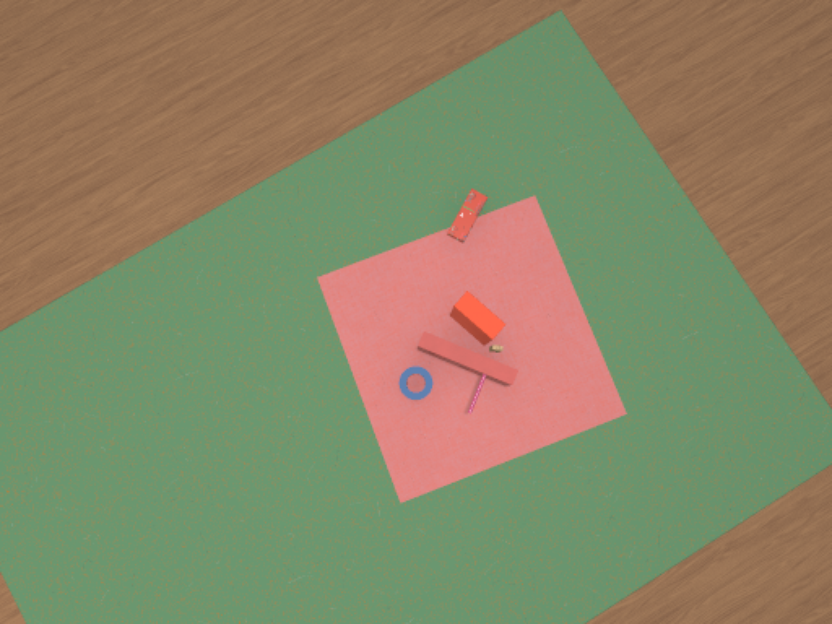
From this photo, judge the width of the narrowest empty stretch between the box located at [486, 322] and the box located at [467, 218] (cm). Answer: 10.4 centimeters
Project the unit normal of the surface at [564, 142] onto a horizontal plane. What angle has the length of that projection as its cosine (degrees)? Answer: 90°
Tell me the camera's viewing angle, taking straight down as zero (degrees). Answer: 7°
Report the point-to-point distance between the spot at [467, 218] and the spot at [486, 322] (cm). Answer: 22.5 centimeters
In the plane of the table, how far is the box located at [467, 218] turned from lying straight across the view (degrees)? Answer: 62°
